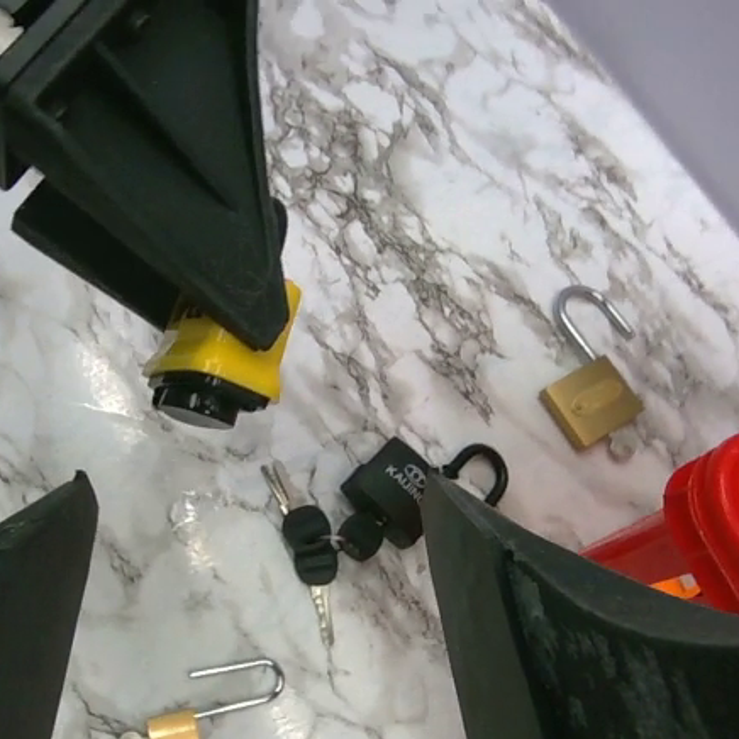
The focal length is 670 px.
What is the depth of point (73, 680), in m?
0.362
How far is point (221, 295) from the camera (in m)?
0.166
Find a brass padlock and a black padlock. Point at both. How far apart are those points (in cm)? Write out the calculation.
Brass padlock: pixel (590, 402), depth ≈ 47.5 cm
Black padlock: pixel (387, 487), depth ≈ 40.9 cm
Offset across the image ≈ 16.5 cm
Depth offset = 47.5 - 40.9 = 6.6 cm
Straight-line distance = √(offset across the image² + depth offset²) = √(16.5² + 6.6²) = 17.8 cm
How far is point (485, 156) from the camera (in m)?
0.565
